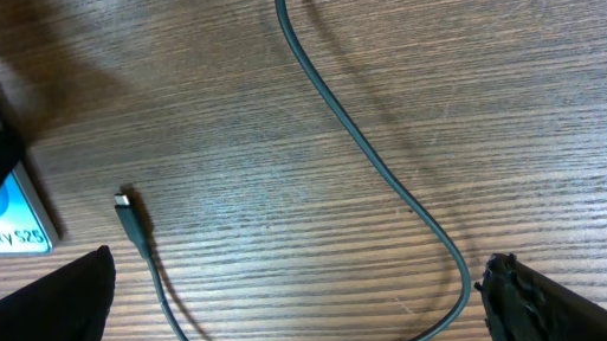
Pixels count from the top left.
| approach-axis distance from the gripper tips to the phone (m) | 0.10 |
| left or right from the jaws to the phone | left |
